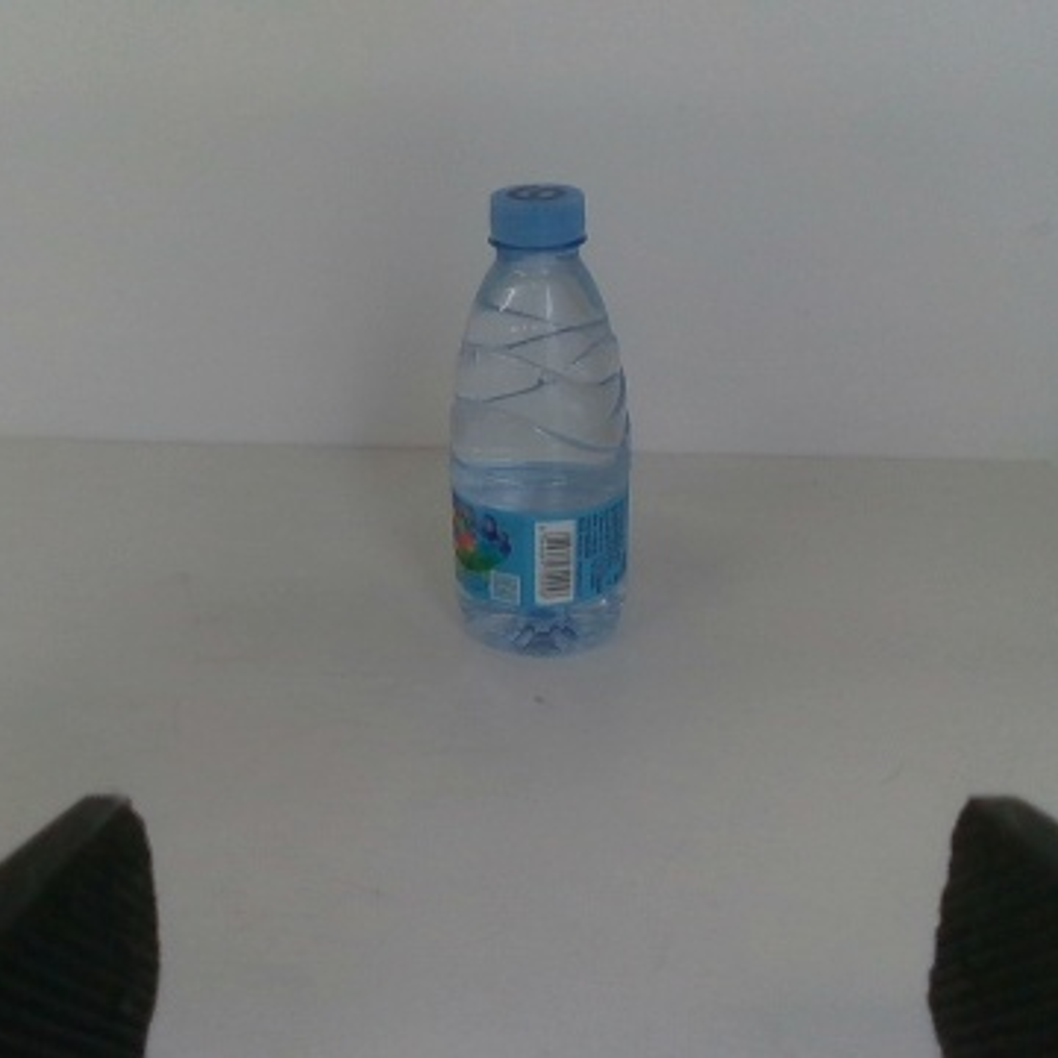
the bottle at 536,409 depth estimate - 45.3 centimetres
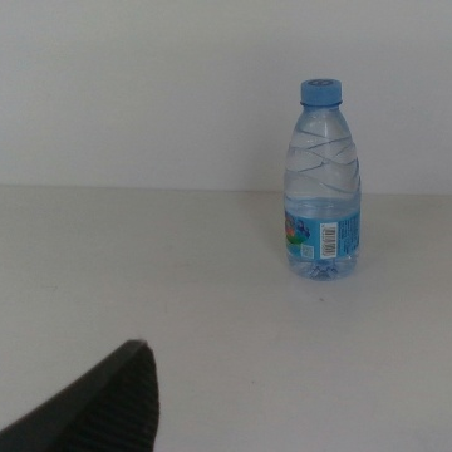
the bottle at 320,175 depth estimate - 45.3 centimetres
